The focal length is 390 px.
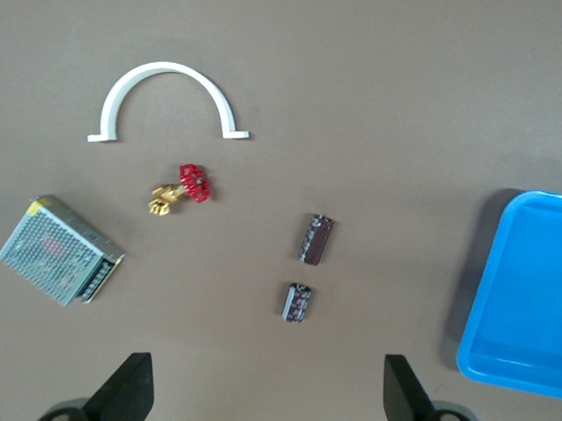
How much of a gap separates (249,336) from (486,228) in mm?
355

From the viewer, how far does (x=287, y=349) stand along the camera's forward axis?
556 millimetres

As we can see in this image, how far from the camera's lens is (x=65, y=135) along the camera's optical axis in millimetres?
527

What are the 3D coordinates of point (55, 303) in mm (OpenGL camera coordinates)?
(-329, -135, -573)

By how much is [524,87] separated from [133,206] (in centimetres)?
52.0

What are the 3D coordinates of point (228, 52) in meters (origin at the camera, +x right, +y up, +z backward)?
(-0.064, 0.194, -0.491)

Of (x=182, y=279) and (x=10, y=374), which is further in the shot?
(x=10, y=374)

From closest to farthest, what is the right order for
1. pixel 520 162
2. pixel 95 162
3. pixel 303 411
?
pixel 520 162 < pixel 95 162 < pixel 303 411

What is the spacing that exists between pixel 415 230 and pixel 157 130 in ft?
1.18

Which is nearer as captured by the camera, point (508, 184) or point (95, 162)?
point (508, 184)

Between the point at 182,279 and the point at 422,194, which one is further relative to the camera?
the point at 182,279

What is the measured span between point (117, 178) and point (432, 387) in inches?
20.83

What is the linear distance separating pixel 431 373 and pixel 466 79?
400 mm

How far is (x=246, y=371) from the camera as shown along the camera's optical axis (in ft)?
1.86

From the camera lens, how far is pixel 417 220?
20.00 inches

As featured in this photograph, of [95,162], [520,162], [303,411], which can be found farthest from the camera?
[303,411]

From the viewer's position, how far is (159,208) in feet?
1.65

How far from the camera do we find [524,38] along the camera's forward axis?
0.46 metres

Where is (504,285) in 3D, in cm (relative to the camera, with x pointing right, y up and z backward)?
(30.1, -10.1, -51.1)

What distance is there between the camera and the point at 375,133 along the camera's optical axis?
49.4 cm

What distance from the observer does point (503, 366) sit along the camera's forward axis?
52.4 cm

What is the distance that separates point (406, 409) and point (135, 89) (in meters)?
0.50

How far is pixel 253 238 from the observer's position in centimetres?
53.1
